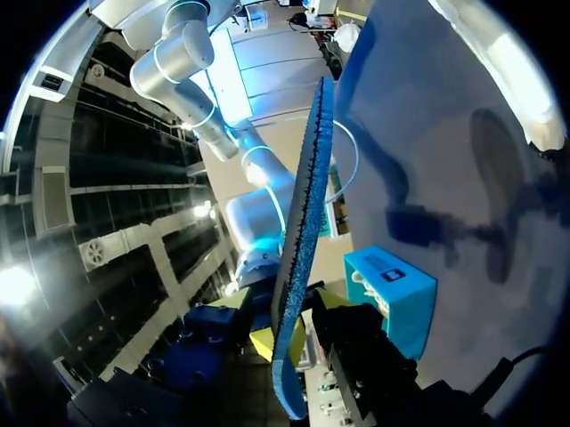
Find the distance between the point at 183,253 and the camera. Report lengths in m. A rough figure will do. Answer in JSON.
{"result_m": 5.53}

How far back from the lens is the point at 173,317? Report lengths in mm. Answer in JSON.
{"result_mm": 4403}

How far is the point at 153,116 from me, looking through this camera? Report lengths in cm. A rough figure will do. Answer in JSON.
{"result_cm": 451}

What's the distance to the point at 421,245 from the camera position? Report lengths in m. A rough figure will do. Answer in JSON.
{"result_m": 0.36}

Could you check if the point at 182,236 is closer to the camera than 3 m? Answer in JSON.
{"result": false}

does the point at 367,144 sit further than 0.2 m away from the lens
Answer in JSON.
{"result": true}

